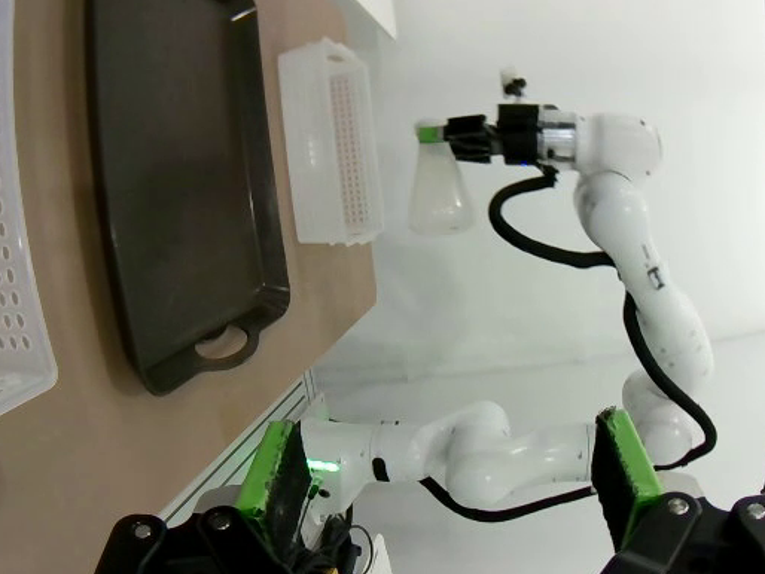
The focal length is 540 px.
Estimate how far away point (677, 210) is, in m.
1.581
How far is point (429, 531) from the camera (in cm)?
193.2
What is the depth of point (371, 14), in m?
1.199
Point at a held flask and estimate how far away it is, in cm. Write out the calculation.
Position in the image: (439, 189)
Opposite edges: (441, 140), (441, 235)
Apparent span = 235 − 140 = 95 px
Physical span ≈ 13.7 cm
Depth = focal length × physical span ÷ apparent span = 540 × 13.7 ÷ 95 = 77.9 cm
